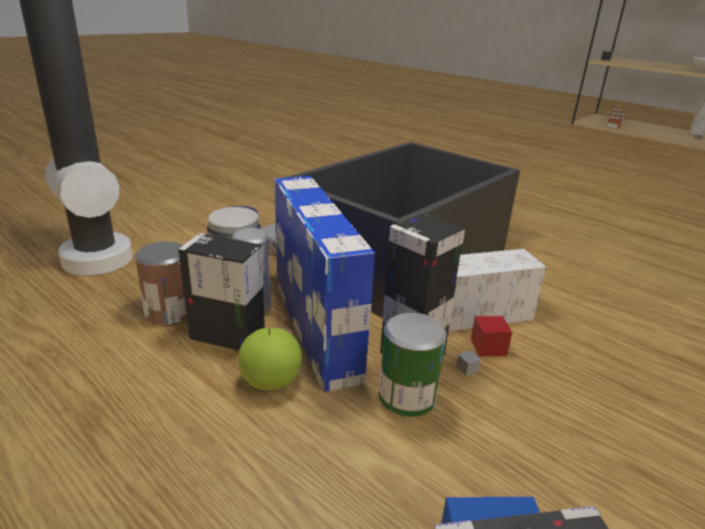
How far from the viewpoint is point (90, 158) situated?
854mm

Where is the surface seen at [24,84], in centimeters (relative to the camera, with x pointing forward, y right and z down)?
(242.4, -151.8, -83.5)

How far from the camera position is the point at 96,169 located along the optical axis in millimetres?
849

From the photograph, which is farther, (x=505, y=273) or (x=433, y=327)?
(x=505, y=273)

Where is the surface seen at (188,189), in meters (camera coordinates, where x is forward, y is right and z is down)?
(1.310, -0.410, -0.189)

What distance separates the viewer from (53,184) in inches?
33.79

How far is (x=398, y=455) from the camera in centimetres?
59.0

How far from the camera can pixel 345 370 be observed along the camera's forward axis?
67.2 cm

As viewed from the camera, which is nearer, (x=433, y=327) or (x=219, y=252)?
(x=433, y=327)

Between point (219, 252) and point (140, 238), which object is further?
point (140, 238)

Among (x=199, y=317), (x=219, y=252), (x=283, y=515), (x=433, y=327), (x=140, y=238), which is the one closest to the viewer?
(x=283, y=515)

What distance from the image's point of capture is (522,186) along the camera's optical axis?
1438 mm

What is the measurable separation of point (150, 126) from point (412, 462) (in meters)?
1.643

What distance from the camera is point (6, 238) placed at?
1.025m

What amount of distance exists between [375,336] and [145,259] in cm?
35.1

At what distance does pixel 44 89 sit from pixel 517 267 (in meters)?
0.763

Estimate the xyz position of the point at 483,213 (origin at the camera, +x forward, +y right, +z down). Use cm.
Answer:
(94.1, 23.5, -9.2)

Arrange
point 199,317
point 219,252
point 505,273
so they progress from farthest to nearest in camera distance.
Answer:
point 505,273, point 199,317, point 219,252

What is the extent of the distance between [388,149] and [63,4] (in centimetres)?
60.8

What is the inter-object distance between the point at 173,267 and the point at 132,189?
64.3cm

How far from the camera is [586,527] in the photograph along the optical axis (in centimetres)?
36.2

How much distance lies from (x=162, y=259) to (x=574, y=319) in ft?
2.138

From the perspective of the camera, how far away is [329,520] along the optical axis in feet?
1.689
